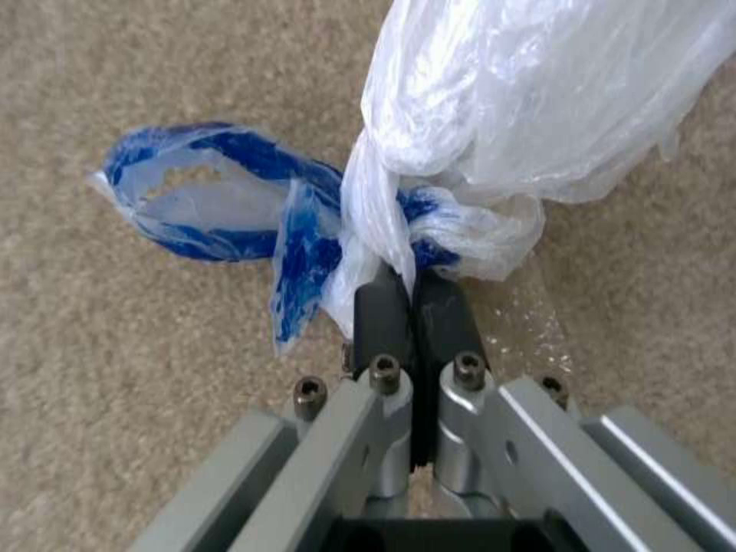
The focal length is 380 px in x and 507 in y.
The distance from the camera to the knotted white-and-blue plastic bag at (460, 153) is 0.11 m.
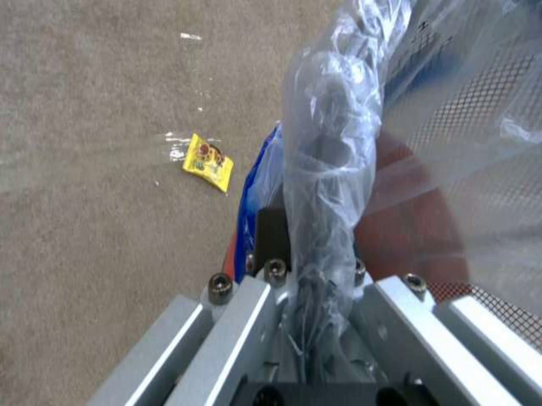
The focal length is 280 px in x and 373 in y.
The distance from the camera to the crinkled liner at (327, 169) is 0.10 m.
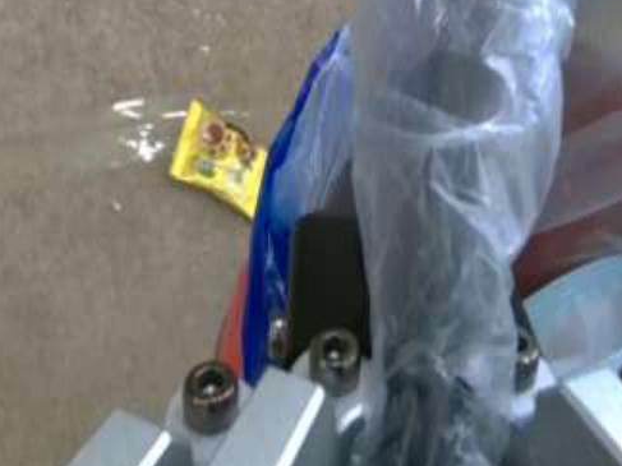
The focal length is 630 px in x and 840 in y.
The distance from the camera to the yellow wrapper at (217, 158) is 0.52 m.
